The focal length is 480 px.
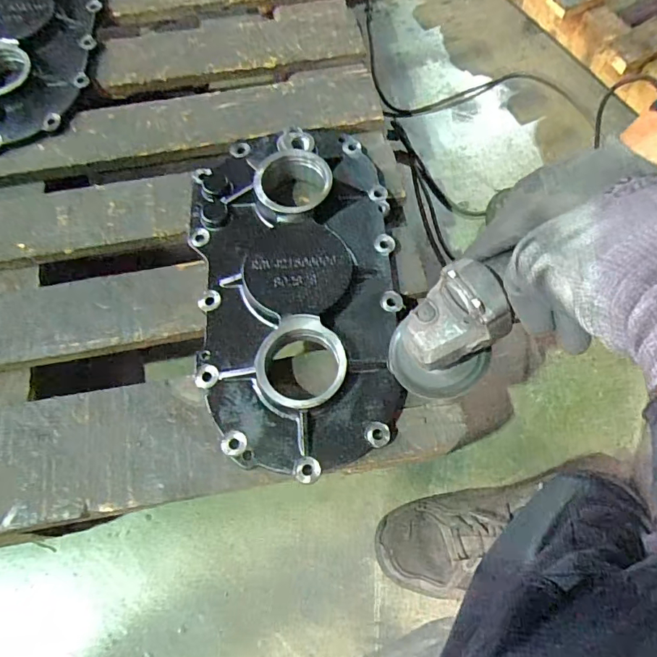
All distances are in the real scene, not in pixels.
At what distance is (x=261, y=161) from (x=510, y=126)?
46.4 cm

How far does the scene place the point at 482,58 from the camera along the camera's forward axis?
857 mm

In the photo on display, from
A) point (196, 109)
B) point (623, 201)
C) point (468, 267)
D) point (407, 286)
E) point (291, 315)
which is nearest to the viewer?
point (623, 201)

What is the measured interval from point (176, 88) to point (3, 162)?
0.782ft

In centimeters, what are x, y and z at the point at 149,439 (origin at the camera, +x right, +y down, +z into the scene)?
(-17.5, 10.9, 47.2)

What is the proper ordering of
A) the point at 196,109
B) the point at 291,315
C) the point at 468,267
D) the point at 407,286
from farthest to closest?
1. the point at 196,109
2. the point at 407,286
3. the point at 291,315
4. the point at 468,267

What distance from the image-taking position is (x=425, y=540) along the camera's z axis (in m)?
0.513

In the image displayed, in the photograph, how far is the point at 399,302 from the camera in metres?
0.518

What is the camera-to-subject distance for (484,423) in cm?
62.2

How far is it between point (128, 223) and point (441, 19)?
27.93 inches

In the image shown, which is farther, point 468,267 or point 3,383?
point 3,383

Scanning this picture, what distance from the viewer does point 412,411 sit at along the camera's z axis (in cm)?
48.2

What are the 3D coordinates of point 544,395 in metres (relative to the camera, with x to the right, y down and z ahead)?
(0.281, 0.087, 0.628)

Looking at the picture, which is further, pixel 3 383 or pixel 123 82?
pixel 123 82

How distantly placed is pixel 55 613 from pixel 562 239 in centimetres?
63.0

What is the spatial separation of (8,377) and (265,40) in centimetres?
53.9

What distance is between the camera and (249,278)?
1.632 feet

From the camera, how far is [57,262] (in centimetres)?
56.9

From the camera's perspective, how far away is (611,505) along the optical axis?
45.2cm

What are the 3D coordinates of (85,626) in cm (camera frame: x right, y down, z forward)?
(-26.8, 32.9, 53.3)

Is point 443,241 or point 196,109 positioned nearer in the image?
point 196,109

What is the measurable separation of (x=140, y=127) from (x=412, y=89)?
0.466m

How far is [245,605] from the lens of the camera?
548mm
